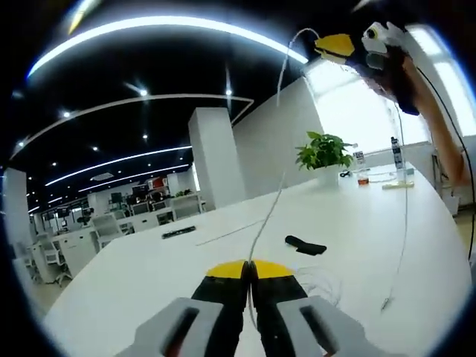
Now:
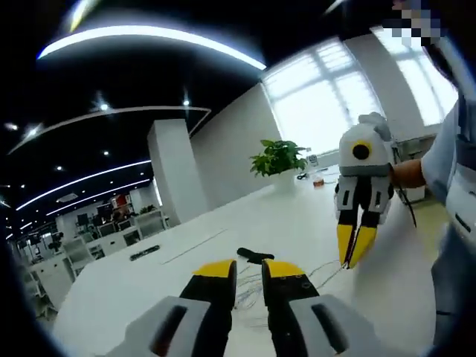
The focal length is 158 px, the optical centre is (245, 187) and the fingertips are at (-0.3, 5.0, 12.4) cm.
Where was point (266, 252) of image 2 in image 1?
[317, 243]
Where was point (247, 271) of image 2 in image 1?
[300, 262]
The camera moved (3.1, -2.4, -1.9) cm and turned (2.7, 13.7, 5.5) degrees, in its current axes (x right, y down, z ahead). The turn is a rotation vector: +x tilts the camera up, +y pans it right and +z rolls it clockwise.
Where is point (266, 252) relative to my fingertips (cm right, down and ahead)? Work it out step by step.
Match in image 1: (317, 243)
Lens distortion: too large to triangulate
Depth by eye ≈ 30.4 cm
Right of the camera ≈ 4.3 cm
Down from the camera ≈ 13.4 cm
Offset = (right, down, depth) - fingertips = (4.3, 13.4, 30.4) - (-0.3, 5.0, 12.4) = (4.6, 8.4, 18.0) cm
Would closing now pinch that exact spot? no
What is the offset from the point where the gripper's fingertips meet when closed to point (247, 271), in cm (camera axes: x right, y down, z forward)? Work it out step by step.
Match in image 1: (300, 262)
Lens distortion: too large to triangulate
Depth by eye ≈ 24.2 cm
Right of the camera ≈ 0.3 cm
Down from the camera ≈ 14.4 cm
Offset = (right, down, depth) - fingertips = (0.3, 14.4, 24.2) - (-0.3, 5.0, 12.4) = (0.6, 9.4, 11.8) cm
Would closing now pinch that exact spot? no
